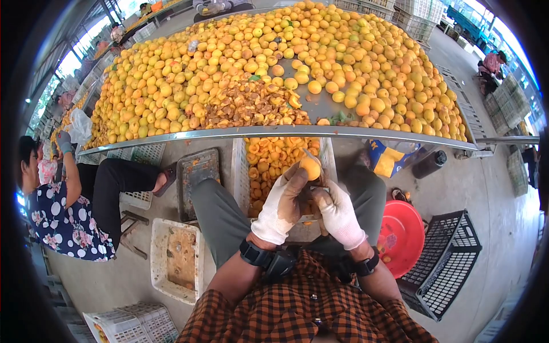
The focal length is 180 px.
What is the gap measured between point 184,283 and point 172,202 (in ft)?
1.58

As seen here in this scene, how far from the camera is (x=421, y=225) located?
26.48 inches

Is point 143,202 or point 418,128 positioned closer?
point 418,128

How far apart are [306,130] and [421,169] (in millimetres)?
867

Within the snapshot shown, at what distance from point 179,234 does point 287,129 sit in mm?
844

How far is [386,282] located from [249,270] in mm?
262

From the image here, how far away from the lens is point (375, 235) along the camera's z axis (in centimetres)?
41.8

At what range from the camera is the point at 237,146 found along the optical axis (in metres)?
0.65

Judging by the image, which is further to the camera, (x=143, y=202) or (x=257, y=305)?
(x=143, y=202)

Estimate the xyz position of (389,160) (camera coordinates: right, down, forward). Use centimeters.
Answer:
(53.8, -5.4, 78.5)

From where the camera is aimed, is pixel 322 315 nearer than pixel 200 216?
Yes

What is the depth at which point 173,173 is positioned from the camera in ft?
2.94

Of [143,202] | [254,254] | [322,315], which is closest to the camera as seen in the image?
[322,315]

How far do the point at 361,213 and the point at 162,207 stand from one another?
104.4cm

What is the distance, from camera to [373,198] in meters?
0.41

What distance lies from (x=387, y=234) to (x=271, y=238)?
788 millimetres

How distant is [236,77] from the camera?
557 millimetres

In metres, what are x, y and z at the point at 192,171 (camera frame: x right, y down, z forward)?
(-0.543, 0.001, 0.938)

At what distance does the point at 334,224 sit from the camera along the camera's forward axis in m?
0.27

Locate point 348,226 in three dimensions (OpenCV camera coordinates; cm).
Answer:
(10.4, 8.9, 26.2)

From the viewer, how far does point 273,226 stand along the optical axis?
27.7 cm

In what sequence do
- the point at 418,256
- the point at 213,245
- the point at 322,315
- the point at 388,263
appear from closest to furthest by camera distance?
the point at 322,315 < the point at 213,245 < the point at 418,256 < the point at 388,263

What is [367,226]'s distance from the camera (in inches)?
15.76
